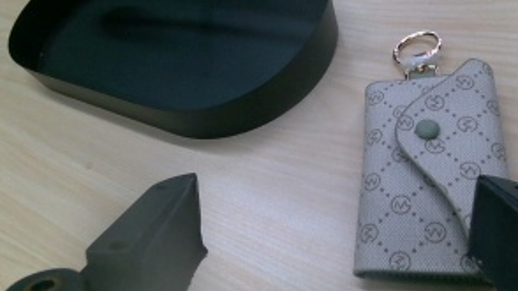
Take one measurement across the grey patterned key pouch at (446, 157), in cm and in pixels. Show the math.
Real span ≈ 5.9 cm
Opposite edges: (365, 152), (504, 161)
Span in pixels = √((504 - 365)² + (161 - 152)²) = 139 px
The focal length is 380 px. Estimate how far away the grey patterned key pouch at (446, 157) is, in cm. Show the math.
Depth = focal length × real span / span in pixels = 380 × 5.9 / 139 = 16.1 cm
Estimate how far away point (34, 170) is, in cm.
27.2
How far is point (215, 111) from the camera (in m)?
0.216
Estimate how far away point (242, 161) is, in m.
0.225
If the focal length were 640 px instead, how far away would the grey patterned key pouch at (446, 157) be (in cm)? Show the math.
Depth = focal length × real span / span in pixels = 640 × 5.9 / 139 = 27.2 cm
